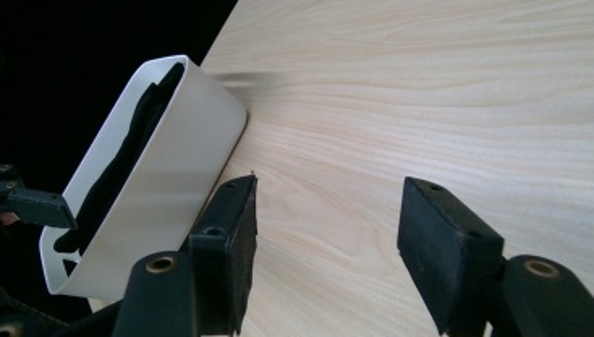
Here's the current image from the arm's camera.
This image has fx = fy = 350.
Less than 700mm between the lens and the white bin near (177, 161)? Answer: yes
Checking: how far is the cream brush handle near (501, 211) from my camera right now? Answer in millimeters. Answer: There isn't a cream brush handle in this view.
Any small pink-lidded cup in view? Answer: no
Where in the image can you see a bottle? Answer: I'd need a view that shows the bottle, and this one doesn't.
